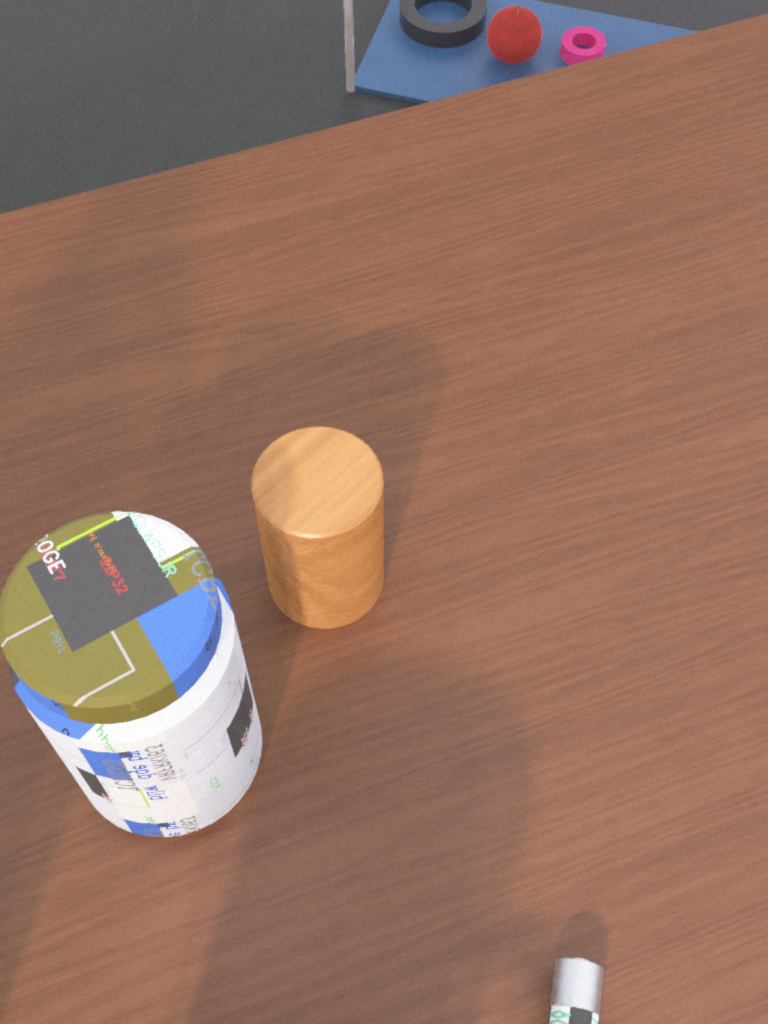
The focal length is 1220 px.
**How far would I have to move to get from the spot at pixel (579,731) to the cylinder at (321,525) in a straight line? Tell me briefly.**
Somewhere around 114 millimeters.

**The jar at (134,670) — depth? Answer in a sentence.**
The depth is 296 millimeters.

**What distance separates the jar at (134,670) from the spot at pixel (598,970)? Tell me briefly.**
Somewhere around 166 millimeters.

